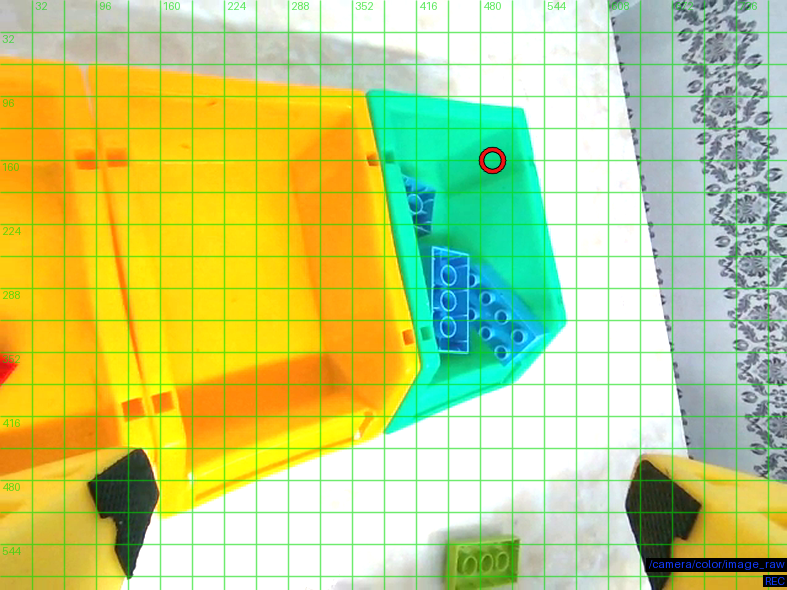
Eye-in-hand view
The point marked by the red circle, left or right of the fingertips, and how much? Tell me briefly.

Estimate: 2.7 inches to the right.

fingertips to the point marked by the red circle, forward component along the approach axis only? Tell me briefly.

Estimated 10.2 inches.

